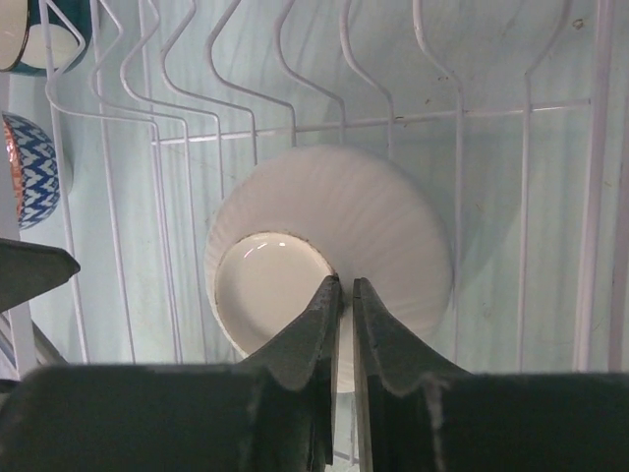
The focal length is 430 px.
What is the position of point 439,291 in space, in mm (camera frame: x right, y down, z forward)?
(50, 22, 164)

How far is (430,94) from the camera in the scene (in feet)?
0.683

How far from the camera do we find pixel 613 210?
6.59 inches

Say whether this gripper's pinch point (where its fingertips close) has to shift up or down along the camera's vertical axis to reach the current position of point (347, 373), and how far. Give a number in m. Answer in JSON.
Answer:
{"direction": "down", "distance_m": 0.031}

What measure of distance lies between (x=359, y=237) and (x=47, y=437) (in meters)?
0.124

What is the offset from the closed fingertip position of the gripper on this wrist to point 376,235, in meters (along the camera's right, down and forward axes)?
(0.011, -0.017, 0.002)

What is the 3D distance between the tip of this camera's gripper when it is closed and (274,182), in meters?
0.047

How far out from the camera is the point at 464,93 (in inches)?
7.81

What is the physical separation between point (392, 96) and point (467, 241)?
0.279ft

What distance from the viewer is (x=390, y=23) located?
0.216 meters

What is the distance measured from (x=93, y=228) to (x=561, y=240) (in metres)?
0.406

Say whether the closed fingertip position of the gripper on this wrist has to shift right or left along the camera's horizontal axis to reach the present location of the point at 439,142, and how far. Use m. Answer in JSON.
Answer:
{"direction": "right", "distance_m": 0.052}

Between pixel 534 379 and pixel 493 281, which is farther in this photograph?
pixel 493 281

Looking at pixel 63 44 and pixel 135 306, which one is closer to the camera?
pixel 63 44

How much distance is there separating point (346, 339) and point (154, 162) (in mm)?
264

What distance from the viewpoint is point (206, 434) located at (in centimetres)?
3.1

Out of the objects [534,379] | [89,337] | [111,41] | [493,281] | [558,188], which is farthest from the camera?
[89,337]

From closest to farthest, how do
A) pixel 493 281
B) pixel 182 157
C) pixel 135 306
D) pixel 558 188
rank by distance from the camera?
1. pixel 558 188
2. pixel 493 281
3. pixel 182 157
4. pixel 135 306

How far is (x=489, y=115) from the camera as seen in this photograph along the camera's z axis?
0.192 m

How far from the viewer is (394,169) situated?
16.0 cm

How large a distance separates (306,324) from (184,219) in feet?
0.864

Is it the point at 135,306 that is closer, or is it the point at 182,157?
the point at 182,157

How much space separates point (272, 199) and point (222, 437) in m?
0.130

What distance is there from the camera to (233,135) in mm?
293

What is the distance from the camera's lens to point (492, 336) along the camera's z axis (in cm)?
20.6

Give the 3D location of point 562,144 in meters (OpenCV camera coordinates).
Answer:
(0.108, -0.040, 0.175)

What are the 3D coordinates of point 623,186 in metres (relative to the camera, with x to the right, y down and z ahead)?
(0.128, -0.021, 0.164)
